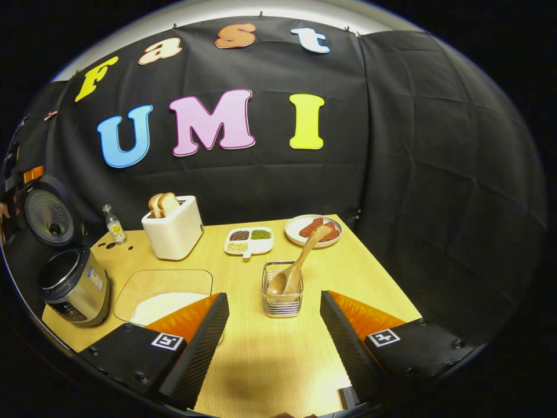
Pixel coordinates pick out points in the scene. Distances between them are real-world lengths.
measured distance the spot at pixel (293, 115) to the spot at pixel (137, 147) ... 0.73 meters
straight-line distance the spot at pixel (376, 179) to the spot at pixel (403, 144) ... 0.26 meters
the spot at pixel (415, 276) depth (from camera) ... 0.70 meters
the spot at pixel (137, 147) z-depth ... 0.62 meters
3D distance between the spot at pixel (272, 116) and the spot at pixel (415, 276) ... 1.11 meters
